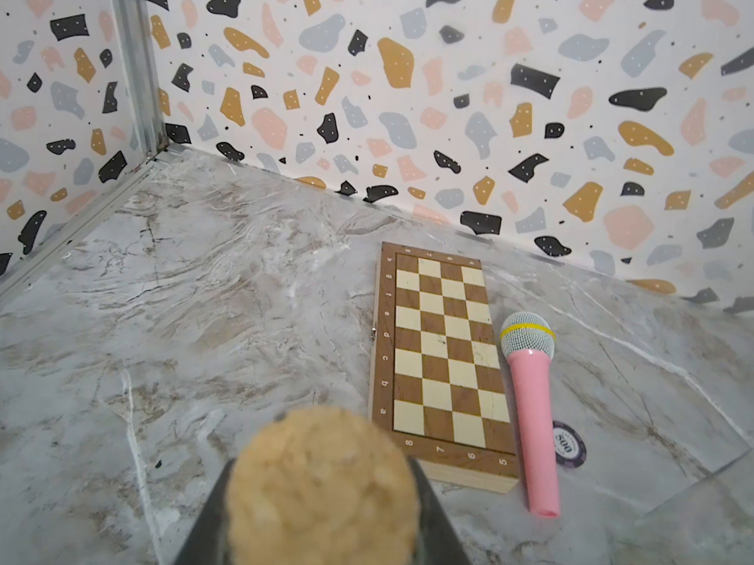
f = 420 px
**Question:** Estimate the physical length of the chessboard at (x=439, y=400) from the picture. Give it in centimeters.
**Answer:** 23.3 centimetres

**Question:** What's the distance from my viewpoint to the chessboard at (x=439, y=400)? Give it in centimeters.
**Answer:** 37.4 centimetres

